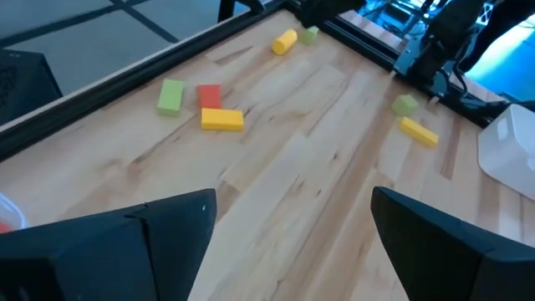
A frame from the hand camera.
Question: Work out how far the green block located at (170, 101) is from the camera's viewpoint. Answer in a sentence.
Answer: The depth at the green block located at (170, 101) is 38.8 centimeters.

Question: For a straight-on approach to the red block located at (209, 91), what lateral and vertical repositioning does the gripper need first? Answer in a sentence.
Answer: Pointing the fingers straight at the red block located at (209, 91) calls for a shift of 10.4 centimeters to the left and 0.3 centimeters up.

Question: would 60 centimeters of forward travel leave the gripper short of the red block located at (209, 91)
Answer yes or no.
Answer: no

Question: In which lateral direction, left or right, does the green block located at (170, 101) sit relative to the gripper? Answer in a sentence.
Answer: In this image, the green block located at (170, 101) sits on the gripper's left.

